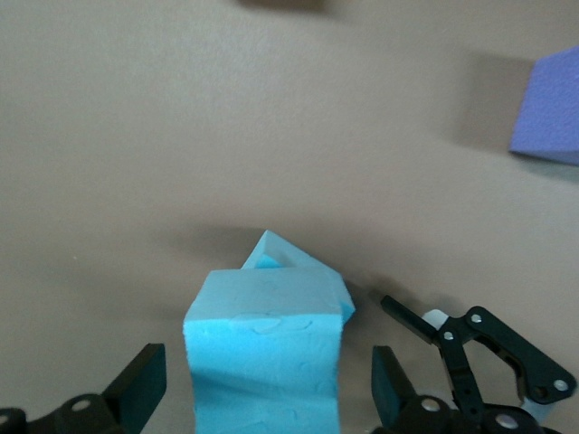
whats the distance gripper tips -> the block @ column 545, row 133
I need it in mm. Approx. 207 mm.
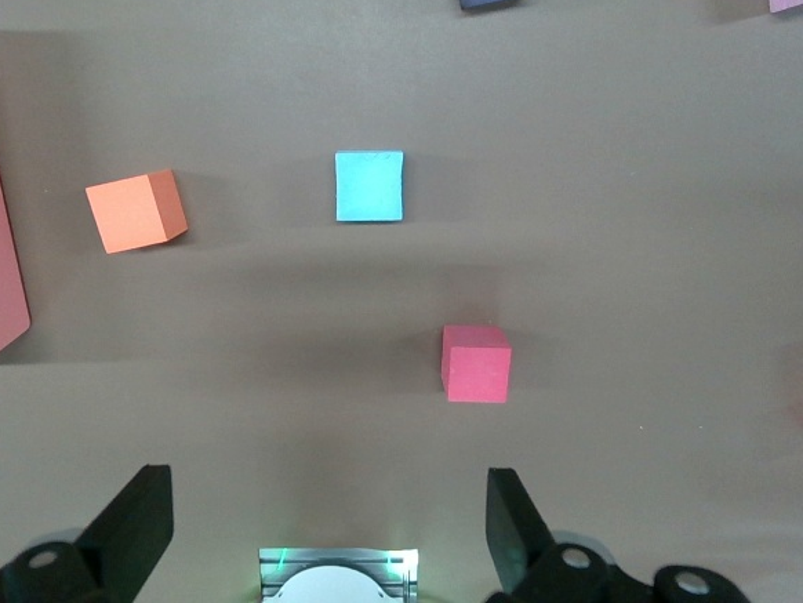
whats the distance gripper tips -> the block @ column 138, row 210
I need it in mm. Approx. 387 mm.
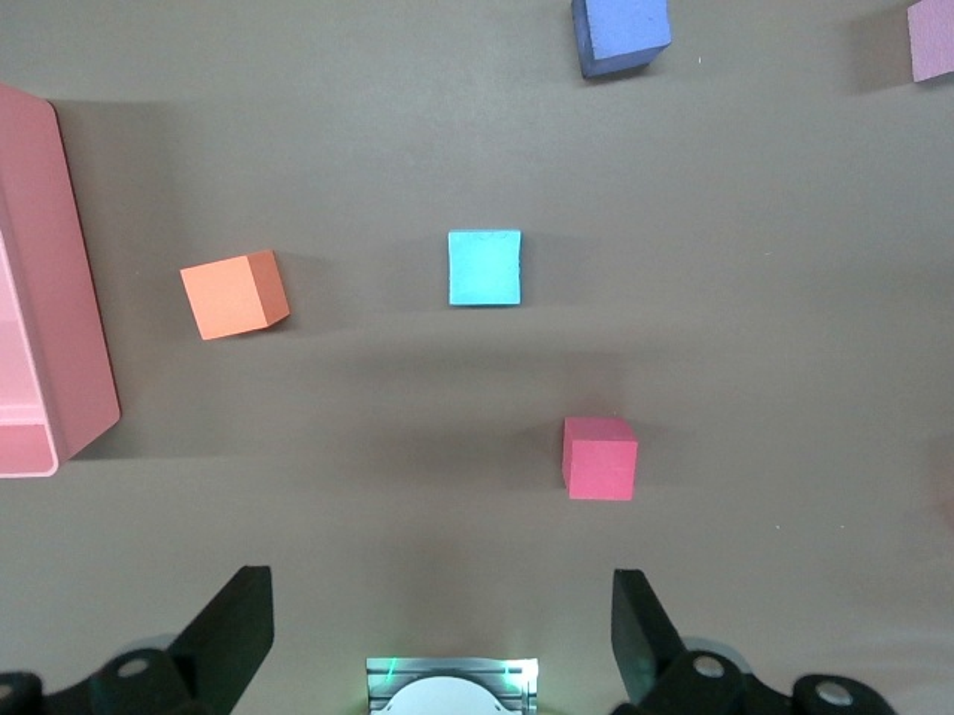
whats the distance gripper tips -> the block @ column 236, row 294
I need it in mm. Approx. 390 mm.
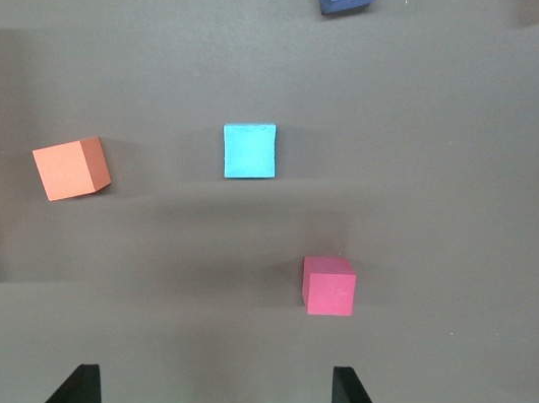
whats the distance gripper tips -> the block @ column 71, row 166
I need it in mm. Approx. 376 mm.
